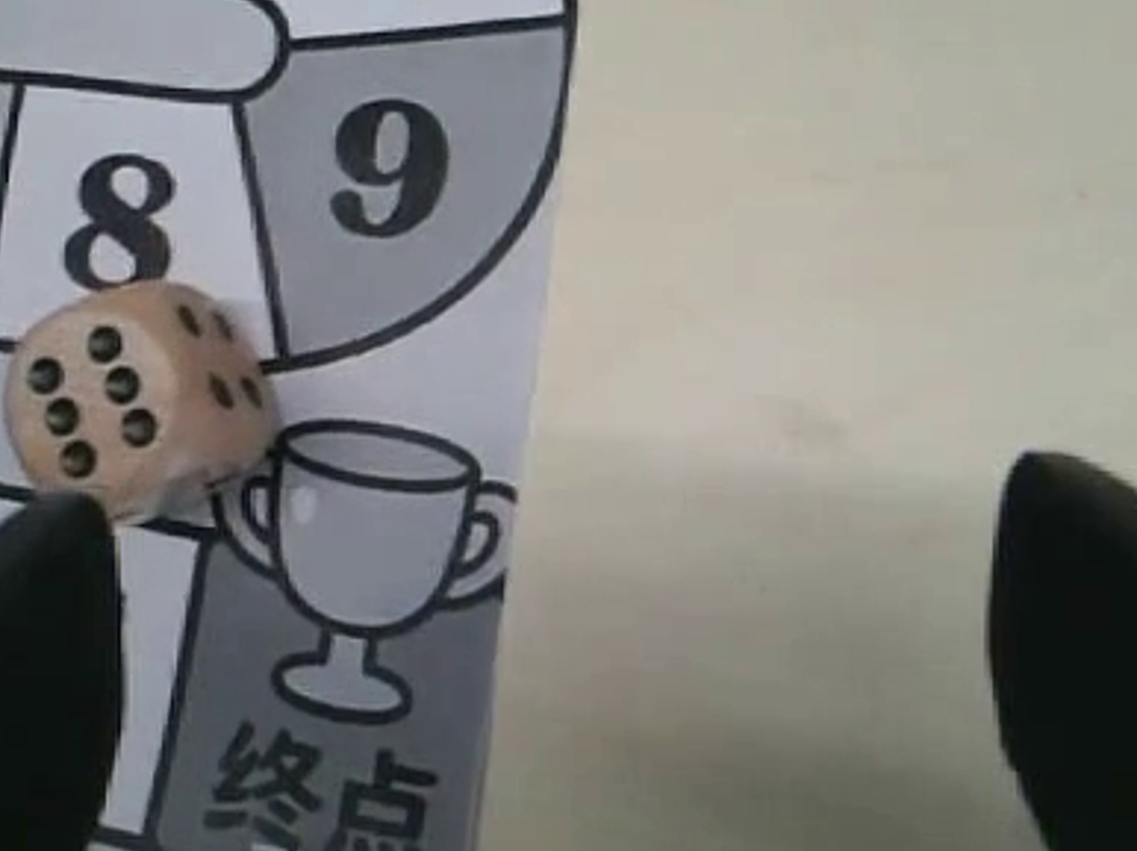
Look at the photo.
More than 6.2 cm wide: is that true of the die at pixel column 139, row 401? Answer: No
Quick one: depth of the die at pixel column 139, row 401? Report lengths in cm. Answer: 20.0 cm
